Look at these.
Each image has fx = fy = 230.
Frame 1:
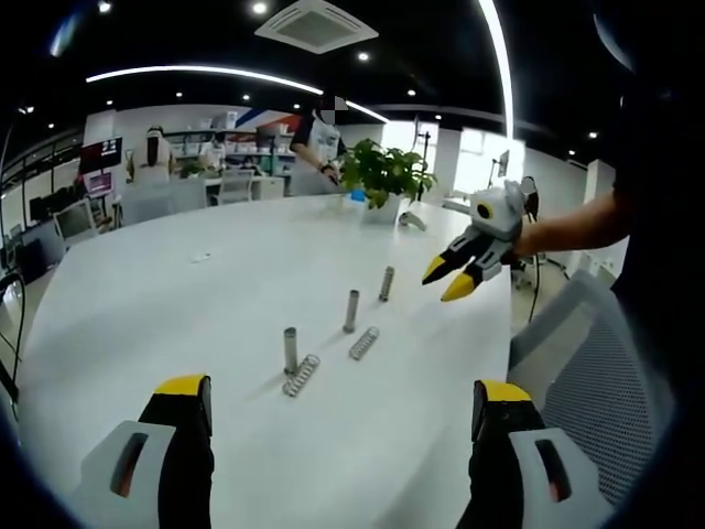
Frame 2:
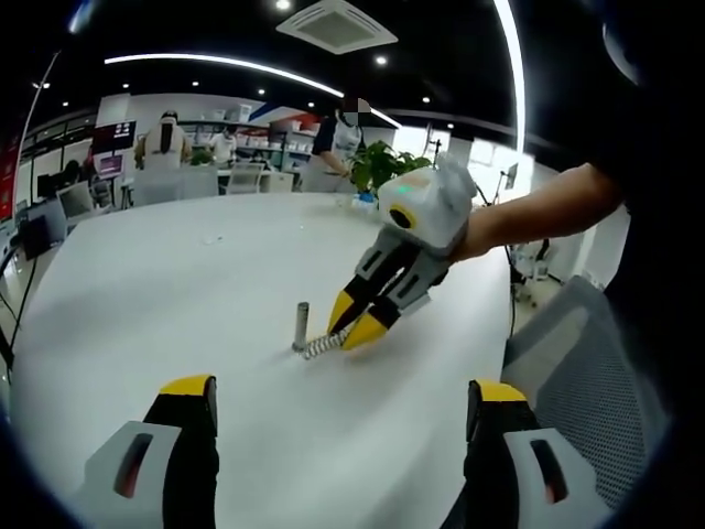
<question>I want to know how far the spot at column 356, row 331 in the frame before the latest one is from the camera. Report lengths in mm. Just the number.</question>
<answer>299</answer>
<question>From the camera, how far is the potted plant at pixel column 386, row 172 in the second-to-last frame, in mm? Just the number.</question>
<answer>816</answer>
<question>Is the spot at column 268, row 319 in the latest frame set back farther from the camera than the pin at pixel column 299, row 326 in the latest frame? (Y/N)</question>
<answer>Y</answer>
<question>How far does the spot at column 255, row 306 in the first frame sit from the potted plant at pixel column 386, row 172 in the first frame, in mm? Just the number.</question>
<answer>712</answer>
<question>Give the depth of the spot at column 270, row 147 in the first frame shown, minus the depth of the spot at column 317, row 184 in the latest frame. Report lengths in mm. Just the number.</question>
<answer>1913</answer>
